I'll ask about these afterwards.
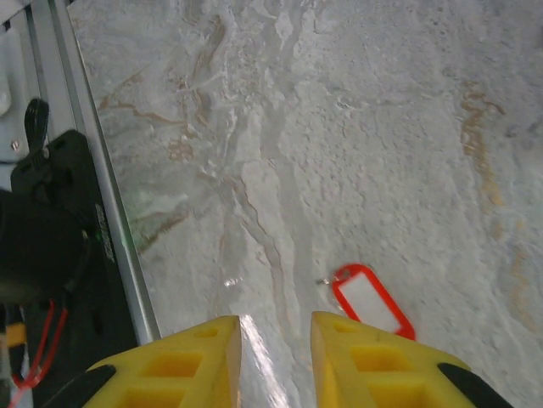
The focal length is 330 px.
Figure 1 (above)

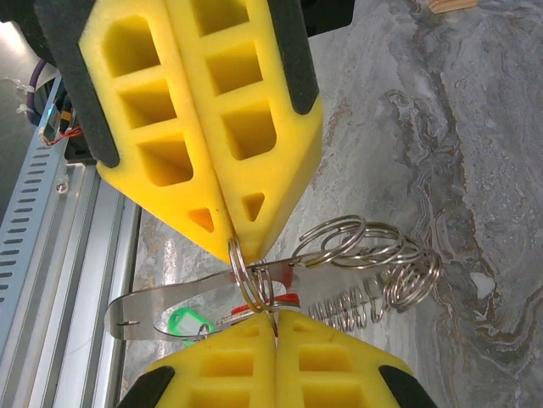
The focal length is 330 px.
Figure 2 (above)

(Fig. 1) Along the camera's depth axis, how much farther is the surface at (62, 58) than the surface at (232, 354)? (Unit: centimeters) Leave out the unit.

23.0

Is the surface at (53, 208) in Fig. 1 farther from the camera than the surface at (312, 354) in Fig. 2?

Yes.

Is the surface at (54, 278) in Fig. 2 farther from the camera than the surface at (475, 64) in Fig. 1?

Yes.

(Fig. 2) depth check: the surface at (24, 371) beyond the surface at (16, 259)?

No.

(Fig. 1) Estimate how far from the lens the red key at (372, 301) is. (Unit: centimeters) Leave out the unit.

15.8

